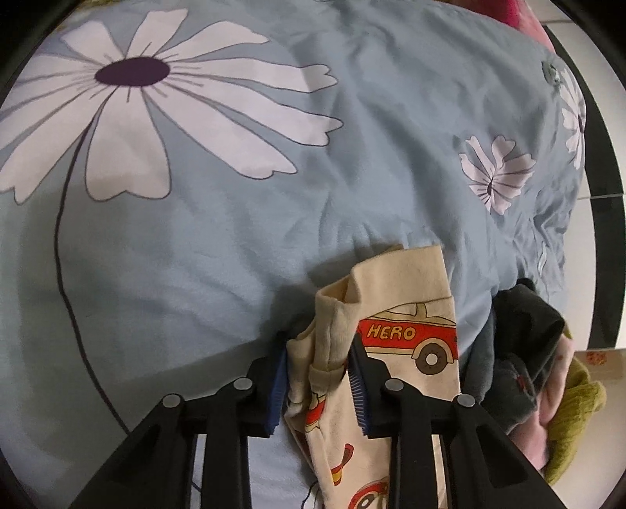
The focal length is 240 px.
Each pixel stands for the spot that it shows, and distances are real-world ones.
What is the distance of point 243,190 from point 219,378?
77 mm

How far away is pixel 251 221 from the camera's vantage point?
0.307ft

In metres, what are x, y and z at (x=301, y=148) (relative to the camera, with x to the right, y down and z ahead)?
(-0.007, -0.064, 0.110)

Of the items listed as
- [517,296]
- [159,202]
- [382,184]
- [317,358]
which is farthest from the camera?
[517,296]

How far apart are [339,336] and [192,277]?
0.06 m

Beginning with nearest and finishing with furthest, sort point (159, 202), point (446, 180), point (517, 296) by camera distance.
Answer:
point (159, 202) < point (446, 180) < point (517, 296)

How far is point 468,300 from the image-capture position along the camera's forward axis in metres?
0.18

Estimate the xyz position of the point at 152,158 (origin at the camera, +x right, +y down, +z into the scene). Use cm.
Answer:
(-6.3, -4.5, 7.0)

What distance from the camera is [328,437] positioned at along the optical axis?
0.10 meters

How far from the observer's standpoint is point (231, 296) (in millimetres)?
88

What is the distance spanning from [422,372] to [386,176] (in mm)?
126

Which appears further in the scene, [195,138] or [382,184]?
[382,184]

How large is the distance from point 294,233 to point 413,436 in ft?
0.29

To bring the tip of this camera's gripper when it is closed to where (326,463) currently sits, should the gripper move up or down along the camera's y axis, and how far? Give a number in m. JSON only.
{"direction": "down", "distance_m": 0.065}

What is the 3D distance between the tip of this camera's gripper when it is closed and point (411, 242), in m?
0.09

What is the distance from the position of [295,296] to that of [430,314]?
8.5 cm

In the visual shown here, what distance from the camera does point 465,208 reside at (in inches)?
6.65

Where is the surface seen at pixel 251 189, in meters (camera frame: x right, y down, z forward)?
(-0.027, -0.036, 0.094)

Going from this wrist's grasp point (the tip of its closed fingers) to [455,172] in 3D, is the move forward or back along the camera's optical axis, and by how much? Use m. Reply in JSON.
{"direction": "forward", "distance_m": 0.038}

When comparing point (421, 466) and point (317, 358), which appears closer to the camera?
point (421, 466)

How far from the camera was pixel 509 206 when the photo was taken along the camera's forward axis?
0.25 meters

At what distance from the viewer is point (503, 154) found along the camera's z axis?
0.689 feet

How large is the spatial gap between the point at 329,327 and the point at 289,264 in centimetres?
3.1

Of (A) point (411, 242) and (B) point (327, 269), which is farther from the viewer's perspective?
(A) point (411, 242)

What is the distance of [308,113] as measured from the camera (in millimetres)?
115

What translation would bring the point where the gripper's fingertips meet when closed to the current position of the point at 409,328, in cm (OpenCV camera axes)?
(5.4, -0.4, 0.1)

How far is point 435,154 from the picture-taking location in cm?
15.9
